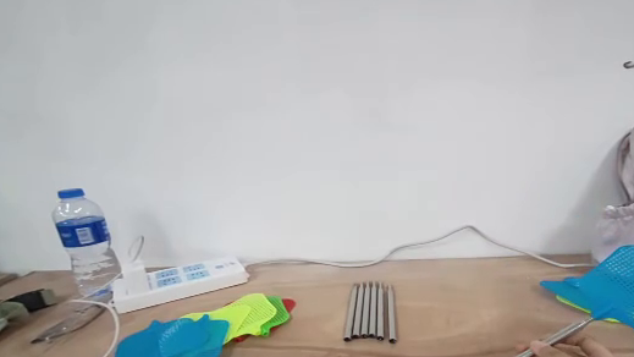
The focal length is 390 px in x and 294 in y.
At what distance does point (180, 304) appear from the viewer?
0.62m

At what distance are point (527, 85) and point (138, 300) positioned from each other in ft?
2.51

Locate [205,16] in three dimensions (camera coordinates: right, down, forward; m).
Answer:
(-0.170, -0.335, 0.666)

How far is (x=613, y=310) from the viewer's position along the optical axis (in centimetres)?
32.6

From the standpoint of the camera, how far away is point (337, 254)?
0.71 m

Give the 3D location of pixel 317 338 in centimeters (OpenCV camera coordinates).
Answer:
(0.2, 26.4, 47.8)

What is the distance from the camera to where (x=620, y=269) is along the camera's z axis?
352 mm

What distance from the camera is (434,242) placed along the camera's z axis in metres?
0.70

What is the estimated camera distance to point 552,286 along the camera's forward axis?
1.712ft

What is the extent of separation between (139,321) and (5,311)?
207 millimetres

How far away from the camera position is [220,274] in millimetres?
683

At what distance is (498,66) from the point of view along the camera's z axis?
2.011 ft

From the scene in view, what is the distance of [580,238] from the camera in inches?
25.47

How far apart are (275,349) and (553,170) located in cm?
57.8

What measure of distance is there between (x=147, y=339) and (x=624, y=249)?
1.945ft

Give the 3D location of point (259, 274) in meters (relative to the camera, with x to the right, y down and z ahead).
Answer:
(-0.098, 0.230, 0.708)

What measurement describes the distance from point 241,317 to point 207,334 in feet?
0.16
